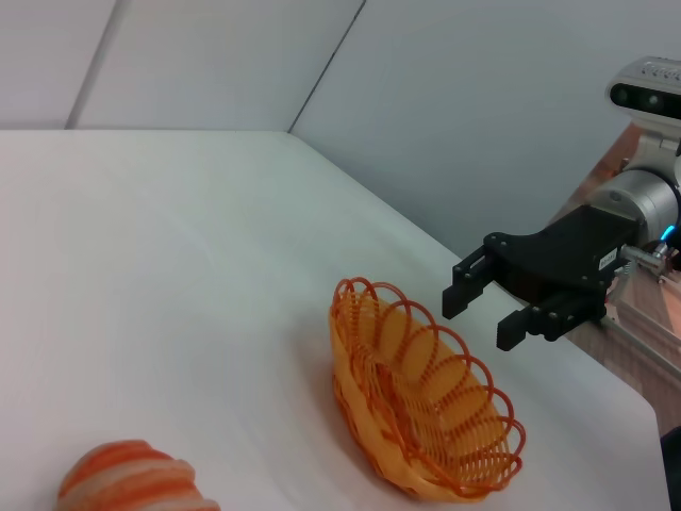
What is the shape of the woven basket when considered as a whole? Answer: The woven basket has an elongated oval shape.
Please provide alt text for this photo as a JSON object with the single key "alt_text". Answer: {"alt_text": "An orange woven basket with a looped rim on a white table, with a black robotic gripper to the right and a striped orange object at the lower left."}
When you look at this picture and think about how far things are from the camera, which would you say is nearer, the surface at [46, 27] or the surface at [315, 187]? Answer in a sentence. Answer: It's the surface at [46, 27].
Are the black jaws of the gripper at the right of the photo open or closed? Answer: The black jaws of the gripper are open.
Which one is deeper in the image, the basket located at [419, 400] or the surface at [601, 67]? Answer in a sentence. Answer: The surface at [601, 67] lies farther out.
